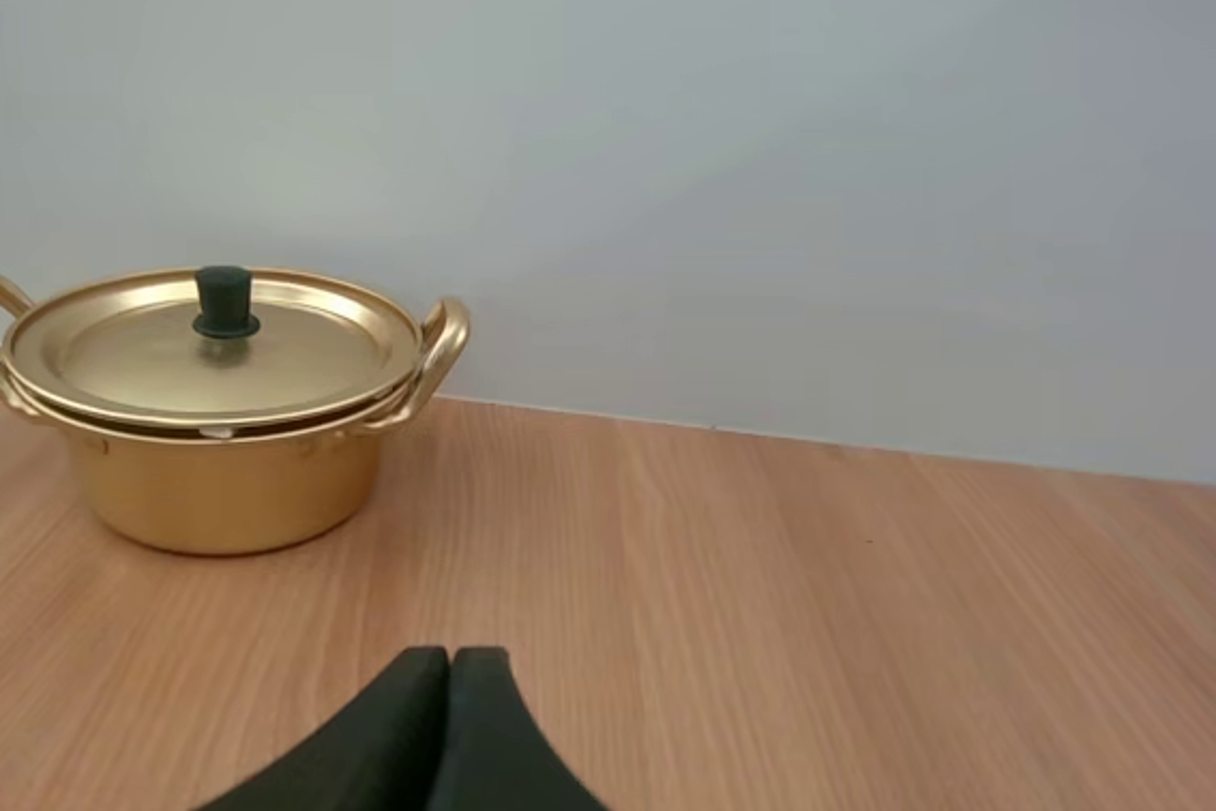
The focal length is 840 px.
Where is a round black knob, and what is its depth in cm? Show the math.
Pixel: (221, 284)
Edges: (226, 267), (226, 337)
Span in the image = 337 - 267 = 70 px
Actual span ~ 3.1 cm
Depth = focal length * actual span / span in the image = 840 * 3.1 / 70 = 37.2 cm
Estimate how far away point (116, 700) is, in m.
0.28
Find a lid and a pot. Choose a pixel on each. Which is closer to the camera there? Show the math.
Lid: at (179, 348), depth ~ 35.2 cm
Pot: at (221, 402), depth ~ 31.7 cm
Compare the depths: 31.7 < 35.2
Closer: pot
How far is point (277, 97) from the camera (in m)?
0.42
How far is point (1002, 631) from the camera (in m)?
0.37
